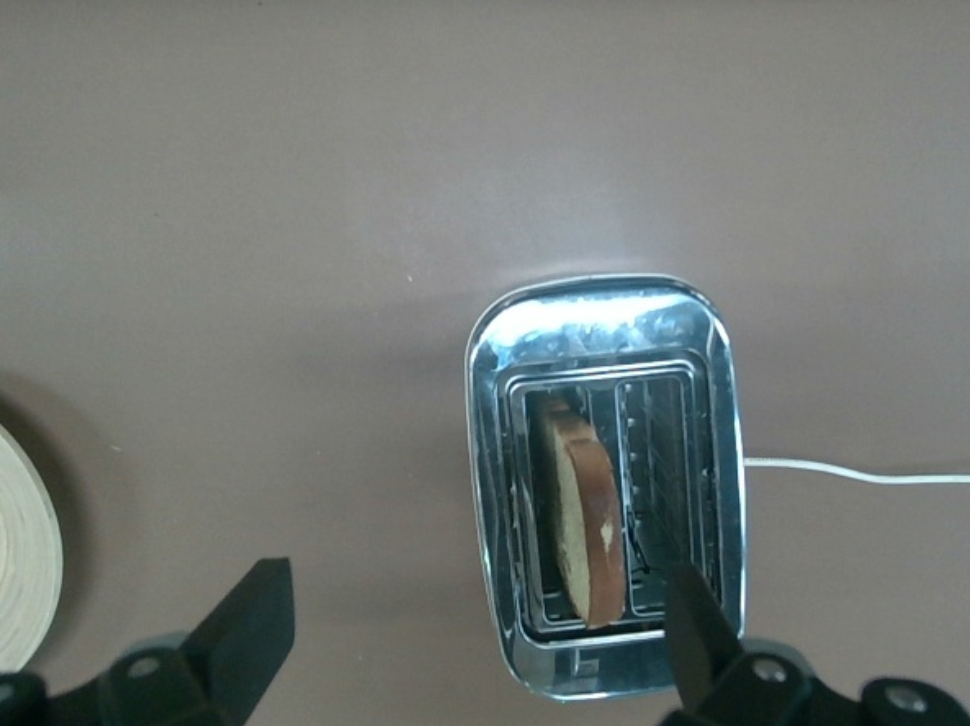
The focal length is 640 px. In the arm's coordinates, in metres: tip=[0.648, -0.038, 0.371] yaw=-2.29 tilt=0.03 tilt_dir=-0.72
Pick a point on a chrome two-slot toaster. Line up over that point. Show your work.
Chrome two-slot toaster: at (714, 443)
Where the gripper would land: (505, 424)
Error right in the image ≈ 0.119 m
Error up in the image ≈ -0.013 m
Image right, in the arm's axes = (cos(yaw), sin(yaw)) = (cos(-2.29), sin(-2.29)) = (-0.659, -0.752)
Image up, in the arm's axes = (-sin(yaw), cos(yaw)) = (0.752, -0.659)
Move = error right * image right + error up * image up = 0.119 * (-0.659, -0.752) + (-0.013) * (0.752, -0.659) = (-0.088, -0.081) m
Target = tip + move = (0.648, -0.038) + (-0.088, -0.081) = (0.560, -0.119) m
Length of the move = sqrt((-0.088)^2 + (-0.081)^2) = 0.120 m
Already lined up (within 0.02 m)? 0.120 >= 0.02, so no
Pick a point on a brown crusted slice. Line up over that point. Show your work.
Brown crusted slice: at (586, 517)
Where the gripper would land: (505, 424)
Error right in the image ≈ 0.041 m
Error up in the image ≈ -0.037 m
Image right, in the arm's axes = (cos(yaw), sin(yaw)) = (cos(-2.29), sin(-2.29)) = (-0.659, -0.752)
Image up, in the arm's axes = (-sin(yaw), cos(yaw)) = (0.752, -0.659)
Move = error right * image right + error up * image up = 0.041 * (-0.659, -0.752) + (-0.037) * (0.752, -0.659) = (-0.055, -0.006) m
Target = tip + move = (0.648, -0.038) + (-0.055, -0.006) = (0.593, -0.044) m
Length of the move = sqrt((-0.055)^2 + (-0.006)^2) = 0.055 m
Already lined up (within 0.02 m)? 0.055 >= 0.02, so no
